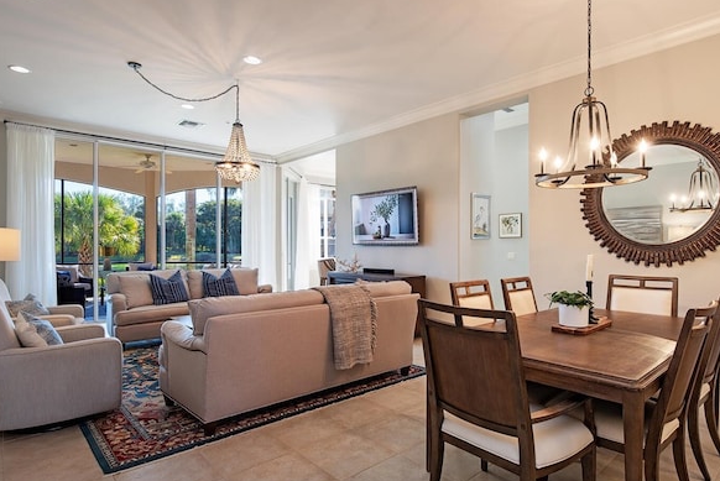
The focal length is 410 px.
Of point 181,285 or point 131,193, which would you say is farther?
point 131,193

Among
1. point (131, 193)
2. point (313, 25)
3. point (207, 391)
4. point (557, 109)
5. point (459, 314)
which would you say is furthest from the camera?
point (131, 193)

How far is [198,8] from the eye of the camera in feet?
10.2

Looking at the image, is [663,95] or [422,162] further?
[422,162]

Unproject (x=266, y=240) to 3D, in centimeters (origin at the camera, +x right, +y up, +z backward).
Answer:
(-184, -1, -817)

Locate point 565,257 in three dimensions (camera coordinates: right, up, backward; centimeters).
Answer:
(205, -17, -403)

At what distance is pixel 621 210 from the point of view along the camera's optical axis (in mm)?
3659

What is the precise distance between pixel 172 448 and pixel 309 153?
5.83 metres

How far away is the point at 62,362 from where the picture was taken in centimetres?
273

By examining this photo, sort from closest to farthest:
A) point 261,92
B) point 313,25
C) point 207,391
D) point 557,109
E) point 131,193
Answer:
point 207,391 < point 313,25 < point 557,109 < point 261,92 < point 131,193

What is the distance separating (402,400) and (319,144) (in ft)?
16.7

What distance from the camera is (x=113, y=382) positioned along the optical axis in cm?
292

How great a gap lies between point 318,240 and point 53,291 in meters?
5.14

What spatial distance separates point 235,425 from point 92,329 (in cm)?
176

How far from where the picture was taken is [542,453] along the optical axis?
1.56 m

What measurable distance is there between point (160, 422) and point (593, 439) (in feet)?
8.87

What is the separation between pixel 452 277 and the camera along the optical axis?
5.11 m

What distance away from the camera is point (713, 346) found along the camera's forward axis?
1916mm

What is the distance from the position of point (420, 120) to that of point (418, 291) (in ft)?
7.49

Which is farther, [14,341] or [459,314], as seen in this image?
[14,341]

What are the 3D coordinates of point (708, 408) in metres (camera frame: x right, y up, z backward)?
(2.02, -0.98, -2.31)

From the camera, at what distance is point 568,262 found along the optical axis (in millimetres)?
4009

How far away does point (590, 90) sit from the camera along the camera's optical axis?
247 cm
